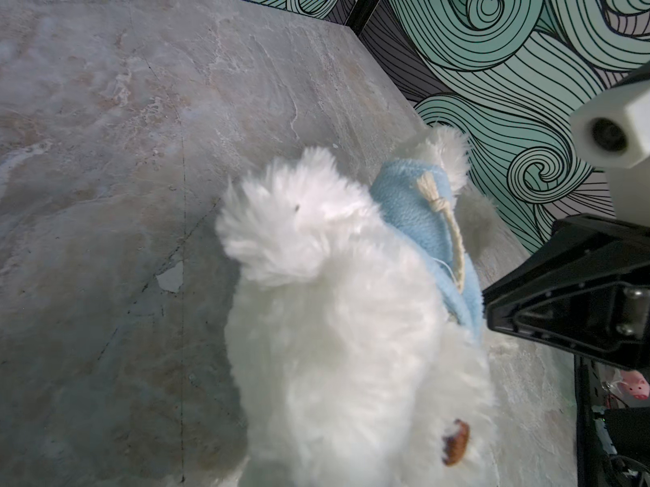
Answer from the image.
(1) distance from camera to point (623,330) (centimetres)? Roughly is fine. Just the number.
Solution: 14
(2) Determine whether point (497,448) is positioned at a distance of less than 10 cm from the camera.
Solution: nope
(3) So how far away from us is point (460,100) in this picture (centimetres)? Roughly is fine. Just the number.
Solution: 59
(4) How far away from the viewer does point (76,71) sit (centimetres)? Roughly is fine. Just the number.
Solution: 22
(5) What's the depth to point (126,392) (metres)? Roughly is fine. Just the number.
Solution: 0.14
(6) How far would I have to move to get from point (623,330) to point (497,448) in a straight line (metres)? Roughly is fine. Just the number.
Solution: 0.18
